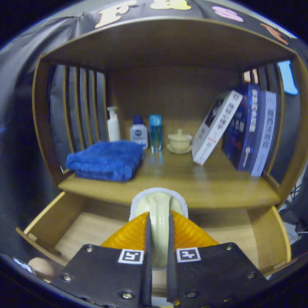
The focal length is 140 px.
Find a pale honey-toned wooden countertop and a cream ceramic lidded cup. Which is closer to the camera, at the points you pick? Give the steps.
Pale honey-toned wooden countertop: pixel (182, 188), depth: about 29.1 cm
Cream ceramic lidded cup: pixel (179, 140), depth: about 42.9 cm
Comparison: 29.1 < 42.9
Closer: pale honey-toned wooden countertop
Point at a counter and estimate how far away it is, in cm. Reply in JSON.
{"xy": [207, 188], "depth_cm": 28.6}
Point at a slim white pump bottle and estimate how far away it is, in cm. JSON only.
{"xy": [113, 124], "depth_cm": 46.7}
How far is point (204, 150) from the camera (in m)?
0.369
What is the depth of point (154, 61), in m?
0.361
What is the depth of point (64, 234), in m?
0.260
